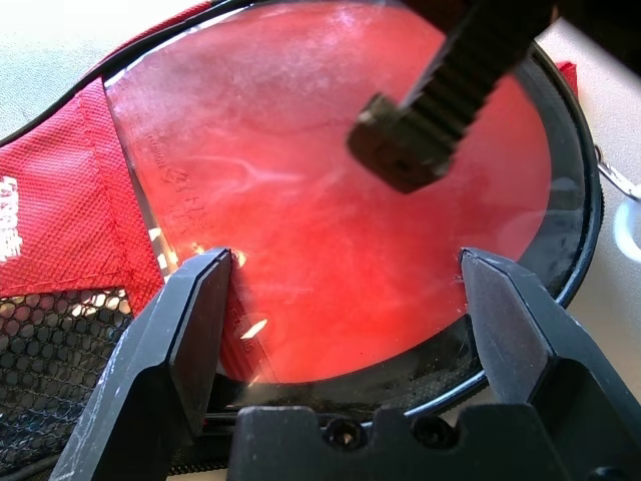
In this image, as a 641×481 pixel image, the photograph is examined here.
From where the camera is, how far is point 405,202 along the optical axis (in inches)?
5.27

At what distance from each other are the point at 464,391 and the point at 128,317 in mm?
97

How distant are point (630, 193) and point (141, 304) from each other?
0.174m

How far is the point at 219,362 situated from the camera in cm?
11.3

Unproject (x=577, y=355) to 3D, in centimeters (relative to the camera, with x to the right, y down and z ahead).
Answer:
(4.9, 2.2, 7.3)

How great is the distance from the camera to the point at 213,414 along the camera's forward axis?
0.105m

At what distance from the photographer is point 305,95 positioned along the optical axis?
0.152 metres

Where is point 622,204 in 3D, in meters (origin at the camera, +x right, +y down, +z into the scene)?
(0.113, -0.013, 0.143)

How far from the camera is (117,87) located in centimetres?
14.9

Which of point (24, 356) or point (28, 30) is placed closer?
point (24, 356)

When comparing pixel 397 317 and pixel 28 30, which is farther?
pixel 28 30

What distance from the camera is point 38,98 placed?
16.4 centimetres

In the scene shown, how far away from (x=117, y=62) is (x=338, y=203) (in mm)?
105

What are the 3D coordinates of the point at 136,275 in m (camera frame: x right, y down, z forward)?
(-0.053, 0.010, 0.116)

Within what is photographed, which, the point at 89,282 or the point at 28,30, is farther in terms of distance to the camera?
the point at 28,30

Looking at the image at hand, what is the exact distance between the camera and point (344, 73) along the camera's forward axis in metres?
0.157

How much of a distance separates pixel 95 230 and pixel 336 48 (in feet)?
0.377

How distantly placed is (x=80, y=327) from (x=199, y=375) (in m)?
0.047

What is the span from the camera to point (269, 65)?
156 mm

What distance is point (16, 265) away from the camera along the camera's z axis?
0.369ft

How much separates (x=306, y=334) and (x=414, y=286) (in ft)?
0.120
